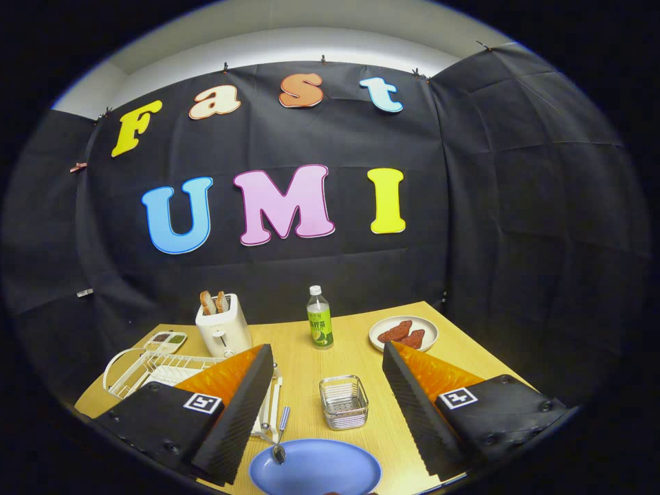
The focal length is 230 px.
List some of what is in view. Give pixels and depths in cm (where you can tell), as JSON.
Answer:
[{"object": "table", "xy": [357, 344], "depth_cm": 56.3}, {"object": "blue plate", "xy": [315, 469]}, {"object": "green-labelled bottle", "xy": [319, 317], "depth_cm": 52.7}, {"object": "toaster", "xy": [223, 328], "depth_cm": 46.9}, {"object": "dish rack", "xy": [151, 364]}, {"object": "little metal basket", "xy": [344, 402], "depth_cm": 33.8}]

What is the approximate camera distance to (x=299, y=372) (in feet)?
1.494

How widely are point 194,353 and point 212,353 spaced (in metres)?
0.134

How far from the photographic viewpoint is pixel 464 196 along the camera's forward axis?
84.0 cm

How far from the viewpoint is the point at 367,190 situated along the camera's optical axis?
2.701 ft

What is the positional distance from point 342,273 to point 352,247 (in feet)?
0.377

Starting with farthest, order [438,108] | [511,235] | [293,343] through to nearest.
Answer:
[438,108], [511,235], [293,343]

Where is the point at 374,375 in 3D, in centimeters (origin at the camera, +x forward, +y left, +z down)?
(42.7, -10.2, 33.0)

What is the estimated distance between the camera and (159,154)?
622mm

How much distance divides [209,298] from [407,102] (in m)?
1.222

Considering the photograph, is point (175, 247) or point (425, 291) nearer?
point (175, 247)

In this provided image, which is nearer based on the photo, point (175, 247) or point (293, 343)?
point (293, 343)

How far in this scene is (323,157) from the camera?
0.774 metres

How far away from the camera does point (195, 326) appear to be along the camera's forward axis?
2.266ft

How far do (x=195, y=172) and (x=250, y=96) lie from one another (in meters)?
0.429

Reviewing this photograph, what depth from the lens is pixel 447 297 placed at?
0.994 meters

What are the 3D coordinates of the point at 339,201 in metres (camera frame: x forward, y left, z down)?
(0.803, -0.034, -0.194)

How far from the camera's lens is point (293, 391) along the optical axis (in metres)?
0.389
